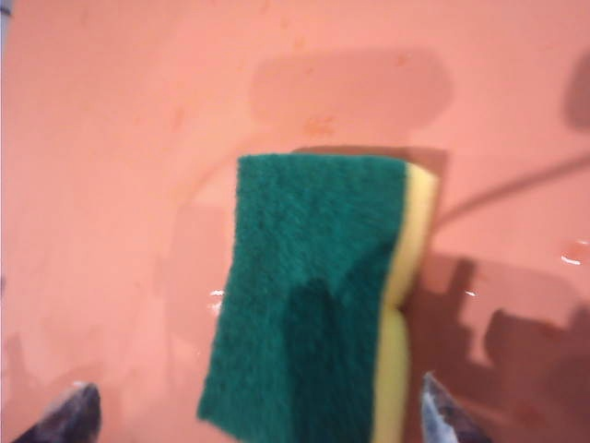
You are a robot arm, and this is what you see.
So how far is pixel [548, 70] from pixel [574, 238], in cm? ~5.3 cm
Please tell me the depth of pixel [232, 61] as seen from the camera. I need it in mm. 218 mm or so.
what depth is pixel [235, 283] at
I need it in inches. Somewhere near 6.3 in.
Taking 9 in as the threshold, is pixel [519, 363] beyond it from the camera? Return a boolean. false
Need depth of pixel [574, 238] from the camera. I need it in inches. Looks like 4.8 in.
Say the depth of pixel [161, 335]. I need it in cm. Its depth is about 22.4 cm.
